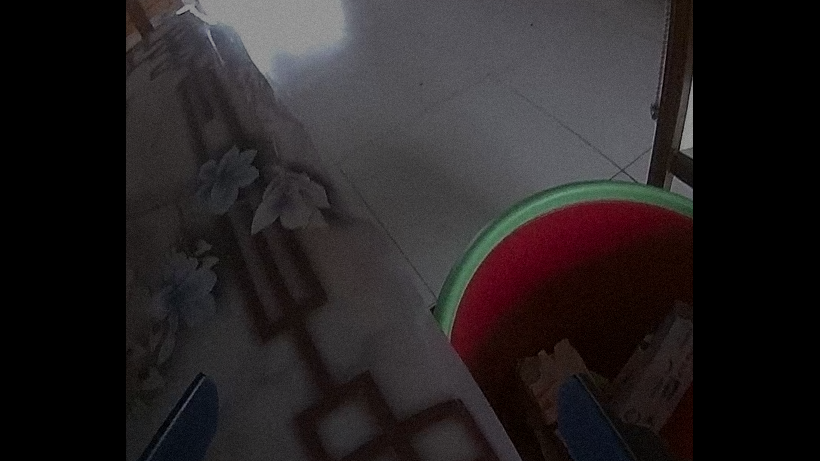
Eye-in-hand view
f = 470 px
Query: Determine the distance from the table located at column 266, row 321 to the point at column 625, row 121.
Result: 1.30 m
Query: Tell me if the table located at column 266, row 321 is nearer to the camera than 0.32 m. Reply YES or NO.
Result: YES
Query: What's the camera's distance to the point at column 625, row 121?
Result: That's 1.26 m.
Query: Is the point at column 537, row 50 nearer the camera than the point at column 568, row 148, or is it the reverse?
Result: Should be the point at column 568, row 148.
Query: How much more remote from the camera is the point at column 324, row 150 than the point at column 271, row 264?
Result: By about 1.28 m.
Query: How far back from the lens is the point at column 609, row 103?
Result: Looks like 1.31 m.
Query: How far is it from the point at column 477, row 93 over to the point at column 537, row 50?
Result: Best guess: 0.31 m.
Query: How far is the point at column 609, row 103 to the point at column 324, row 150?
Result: It comes to 0.93 m.
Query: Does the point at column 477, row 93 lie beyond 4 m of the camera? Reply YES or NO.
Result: NO
